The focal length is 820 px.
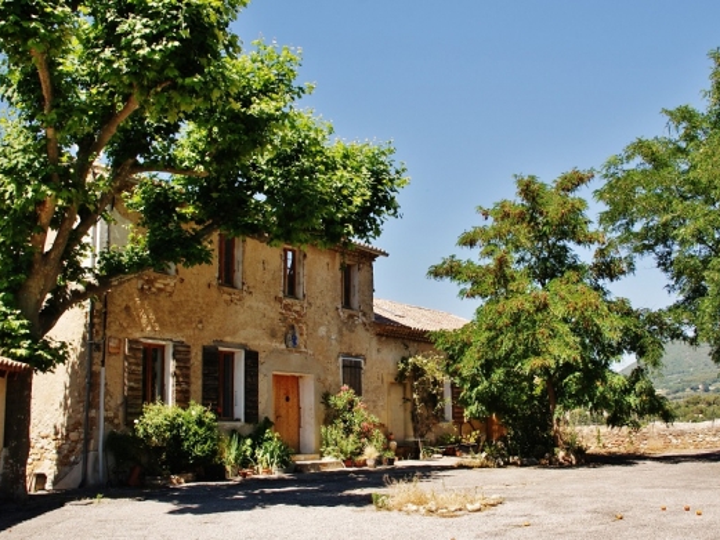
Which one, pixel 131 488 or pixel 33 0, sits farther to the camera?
pixel 131 488

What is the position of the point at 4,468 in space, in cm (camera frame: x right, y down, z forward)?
(-546, 306, 1274)

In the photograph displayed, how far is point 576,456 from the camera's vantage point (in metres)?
20.4

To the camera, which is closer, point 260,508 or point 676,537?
point 676,537

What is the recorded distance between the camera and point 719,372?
20581 mm

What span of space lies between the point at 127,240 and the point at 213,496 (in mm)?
5953

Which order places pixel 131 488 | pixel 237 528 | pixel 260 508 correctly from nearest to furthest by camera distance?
1. pixel 237 528
2. pixel 260 508
3. pixel 131 488

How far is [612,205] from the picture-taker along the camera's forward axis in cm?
2017

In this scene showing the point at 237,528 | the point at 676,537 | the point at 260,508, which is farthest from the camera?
the point at 260,508

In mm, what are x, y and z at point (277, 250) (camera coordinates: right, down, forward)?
(-2045, -478, 20240)

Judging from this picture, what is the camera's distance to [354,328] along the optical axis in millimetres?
22534

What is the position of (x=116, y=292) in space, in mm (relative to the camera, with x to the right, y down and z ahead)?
(-4726, 431, 16034)

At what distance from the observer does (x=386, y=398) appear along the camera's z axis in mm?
23456

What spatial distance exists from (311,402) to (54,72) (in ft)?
36.7

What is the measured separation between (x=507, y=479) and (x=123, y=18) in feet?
34.3

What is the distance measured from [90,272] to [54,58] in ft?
13.8

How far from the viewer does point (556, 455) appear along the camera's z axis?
65.8ft

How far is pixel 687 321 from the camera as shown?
756 inches

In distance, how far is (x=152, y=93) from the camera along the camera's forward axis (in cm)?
1125

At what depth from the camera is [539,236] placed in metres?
20.5

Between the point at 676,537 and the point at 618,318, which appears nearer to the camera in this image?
the point at 676,537

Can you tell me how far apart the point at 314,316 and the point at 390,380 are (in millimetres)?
3815

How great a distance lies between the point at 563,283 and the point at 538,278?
3.71 feet
